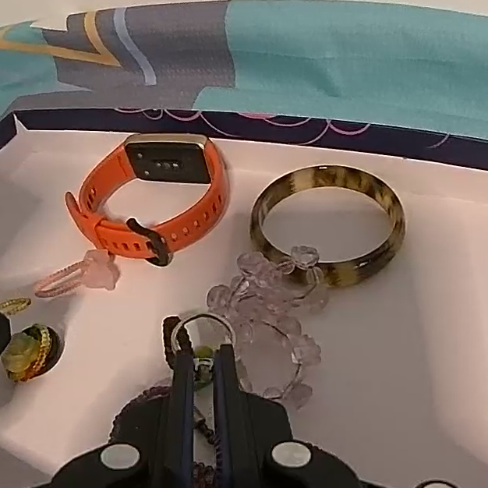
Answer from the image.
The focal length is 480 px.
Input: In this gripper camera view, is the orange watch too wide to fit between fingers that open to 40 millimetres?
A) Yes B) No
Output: A) Yes
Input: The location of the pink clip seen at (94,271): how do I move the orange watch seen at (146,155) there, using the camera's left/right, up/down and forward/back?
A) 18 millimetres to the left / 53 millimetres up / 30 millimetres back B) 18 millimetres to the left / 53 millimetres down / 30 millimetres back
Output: B) 18 millimetres to the left / 53 millimetres down / 30 millimetres back
